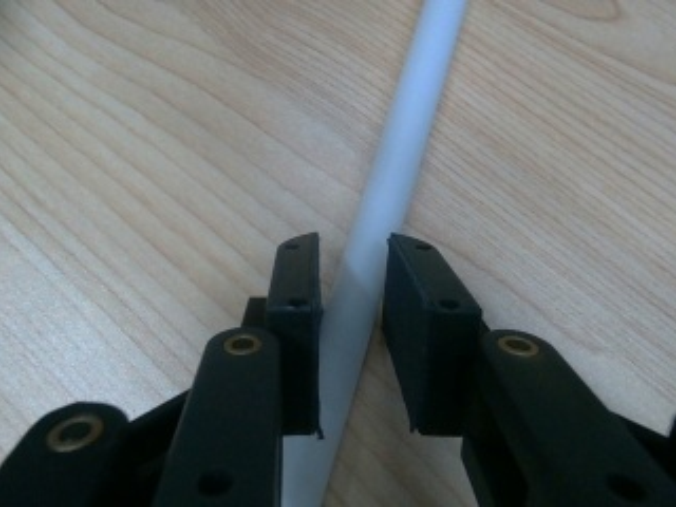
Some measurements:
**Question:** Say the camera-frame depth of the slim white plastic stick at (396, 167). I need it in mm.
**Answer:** roughly 108 mm

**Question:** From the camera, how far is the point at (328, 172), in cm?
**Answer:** roughly 12.3 cm

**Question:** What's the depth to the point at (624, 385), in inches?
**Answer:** roughly 4.5 in

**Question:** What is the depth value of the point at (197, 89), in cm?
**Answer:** roughly 12.6 cm

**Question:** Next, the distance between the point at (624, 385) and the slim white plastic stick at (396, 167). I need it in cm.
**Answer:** roughly 7.6 cm

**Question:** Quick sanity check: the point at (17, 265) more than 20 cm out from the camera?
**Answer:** no

